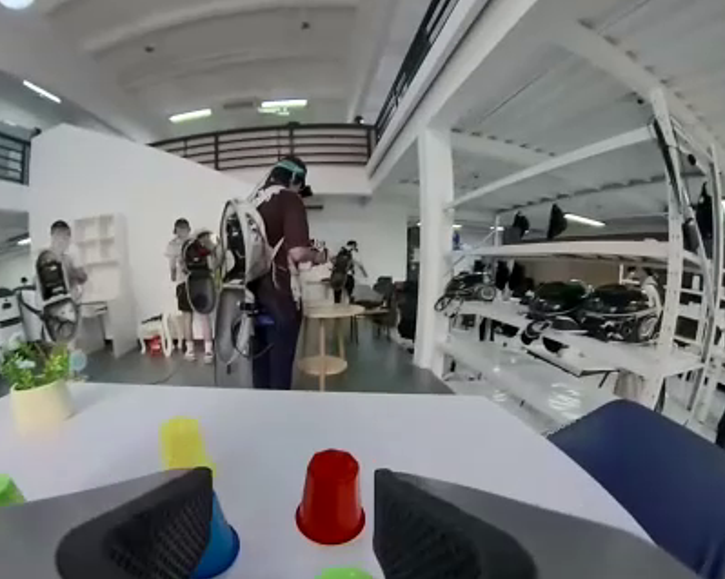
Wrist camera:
### So how far away from us is the point at x=291, y=133 in this picture (feet)?
15.1 ft.

### The point at x=404, y=253 or the point at x=535, y=389: which one is farther away from the camera?
The point at x=404, y=253.

### What distance is the point at x=46, y=216 from the camera at (feet)?
7.8 ft.

### Depth estimate for the point at x=224, y=440, please. I need it in feet.
1.1 ft.

### Straight-line distance, the point at x=128, y=269 to the point at x=224, y=440 (feet)?
12.4 ft.

### Estimate the real-world distance between the point at x=291, y=133 and the point at x=535, y=389. I need it in feet.
16.6 ft.

